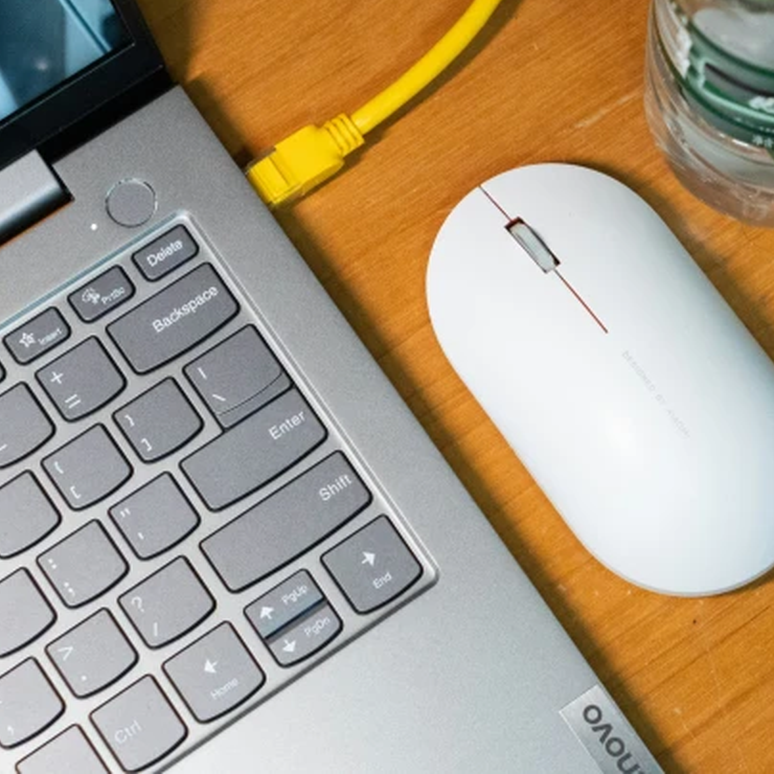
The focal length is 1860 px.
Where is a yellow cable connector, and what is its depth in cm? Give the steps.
Location: (305, 159)
Opposite edges: (257, 190), (357, 127)
Size in the image = √((357 − 257)² + (190 − 127)²) = 118 px
Physical size ≈ 2.8 cm
Distance from the camera = focal length × physical size / size in the image = 1860 × 2.8 / 118 = 44.1 cm
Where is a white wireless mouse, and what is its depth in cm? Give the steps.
Location: (623, 380)
Opposite edges: (478, 188), (769, 568)
Size in the image = √((769 − 478)² + (568 − 188)²) = 479 px
Physical size ≈ 10.4 cm
Distance from the camera = focal length × physical size / size in the image = 1860 × 10.4 / 479 = 40.4 cm
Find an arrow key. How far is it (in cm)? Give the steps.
Location: (215, 675)
Opposite edges: (182, 700), (244, 650)
Size in the image = √((244 − 182)² + (700 − 650)²) = 80 px
Physical size ≈ 1.7 cm
Distance from the camera = focal length × physical size / size in the image = 1860 × 1.7 / 80 = 39.5 cm
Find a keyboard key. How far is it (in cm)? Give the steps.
Location: (288, 523)
Opposite edges: (217, 569), (357, 476)
Size in the image = √((357 − 217)² + (569 − 476)²) = 168 px
Physical size ≈ 3.7 cm
Distance from the camera = focal length × physical size / size in the image = 1860 × 3.7 / 168 = 41.0 cm
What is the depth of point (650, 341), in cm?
40.5
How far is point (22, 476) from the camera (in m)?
0.42
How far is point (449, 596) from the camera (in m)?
0.41
